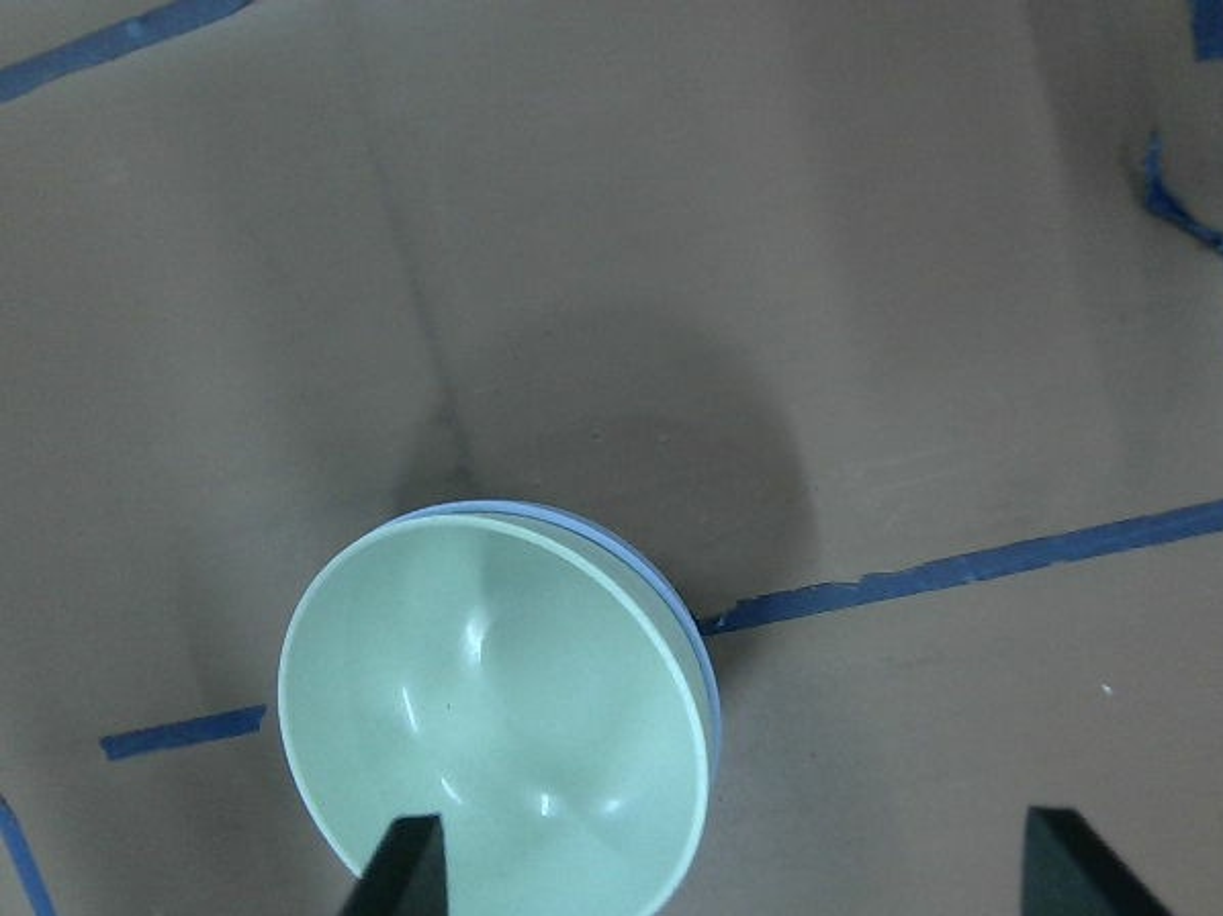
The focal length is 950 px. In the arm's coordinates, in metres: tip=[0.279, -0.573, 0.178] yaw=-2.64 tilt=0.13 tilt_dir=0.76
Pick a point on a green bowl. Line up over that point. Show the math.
Green bowl: at (487, 673)
Where the gripper would land: (756, 589)
Offset right in the image ≈ -0.095 m
Offset up in the image ≈ -0.030 m
Image right, in the arm's axes = (cos(yaw), sin(yaw)) = (cos(-2.64), sin(-2.64)) = (-0.877, -0.481)
Image up, in the arm's axes = (-sin(yaw), cos(yaw)) = (0.481, -0.877)
Move = offset right · image right + offset up · image up = -0.095 · (-0.877, -0.481) + (-0.030) · (0.481, -0.877) = (0.069, 0.072) m
Target = tip + move = (0.279, -0.573) + (0.069, 0.072) = (0.348, -0.501) m
Length of the move = √(0.069² + 0.072²) = 0.100 m
Lined up already (within 0.02 m)? 0.100 ≥ 0.02, so no
